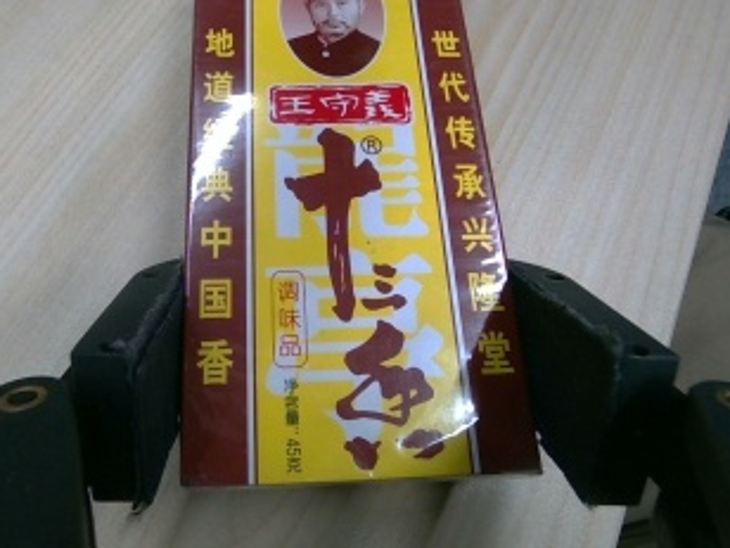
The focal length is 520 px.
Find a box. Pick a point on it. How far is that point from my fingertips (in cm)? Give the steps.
Where the fingertips would meet: at (344, 297), depth ≈ 11.4 cm
Box: at (354, 364), depth ≈ 7.8 cm
Ahead = object depth - fingertip depth = 7.8 - 11.4 = -3.6 cm
Right of the fingertips ≈ -0.1 cm
Down from the fingertips ≈ 0.8 cm
Distance = √(ahead² + right² + down²) = √((-3.6)² + (-0.1)² + 0.8²) = 3.7 cm
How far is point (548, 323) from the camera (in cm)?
7.5
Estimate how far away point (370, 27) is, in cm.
9.8
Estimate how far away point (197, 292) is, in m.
0.08
